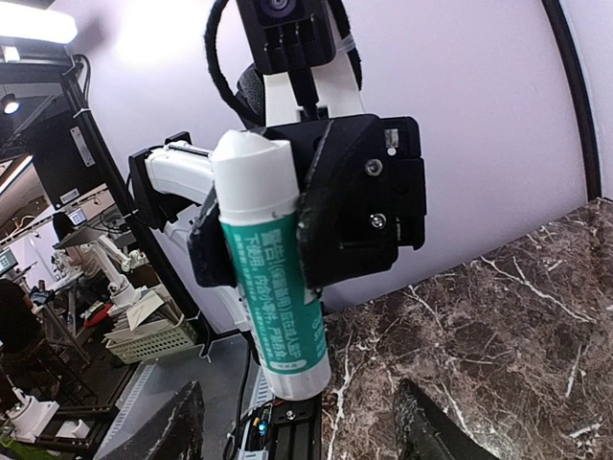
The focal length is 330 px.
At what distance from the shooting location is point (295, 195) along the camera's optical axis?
0.264 feet

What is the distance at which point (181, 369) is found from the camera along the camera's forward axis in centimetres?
68.8

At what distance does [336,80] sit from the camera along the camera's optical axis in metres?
0.15

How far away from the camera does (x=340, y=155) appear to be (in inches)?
3.88

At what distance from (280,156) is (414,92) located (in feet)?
1.85

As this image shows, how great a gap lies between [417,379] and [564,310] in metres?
0.25

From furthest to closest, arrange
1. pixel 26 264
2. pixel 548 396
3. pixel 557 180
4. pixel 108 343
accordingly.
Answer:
1. pixel 26 264
2. pixel 108 343
3. pixel 557 180
4. pixel 548 396

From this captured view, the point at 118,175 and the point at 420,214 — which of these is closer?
the point at 420,214

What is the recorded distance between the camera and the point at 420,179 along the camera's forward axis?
0.14 meters

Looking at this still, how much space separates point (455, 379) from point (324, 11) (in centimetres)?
44.6

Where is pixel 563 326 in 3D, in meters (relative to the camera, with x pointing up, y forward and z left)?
(-0.136, 0.348, -0.380)

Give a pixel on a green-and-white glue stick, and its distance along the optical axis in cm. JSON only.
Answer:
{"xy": [273, 278], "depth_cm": 8.2}

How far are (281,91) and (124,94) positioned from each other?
1.902 feet

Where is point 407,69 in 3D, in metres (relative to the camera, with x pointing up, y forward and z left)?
(0.293, 0.526, -0.200)

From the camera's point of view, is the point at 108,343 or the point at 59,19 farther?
the point at 108,343

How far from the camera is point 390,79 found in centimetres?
53.5

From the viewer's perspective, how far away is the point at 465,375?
14.90 inches

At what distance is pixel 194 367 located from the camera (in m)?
0.68
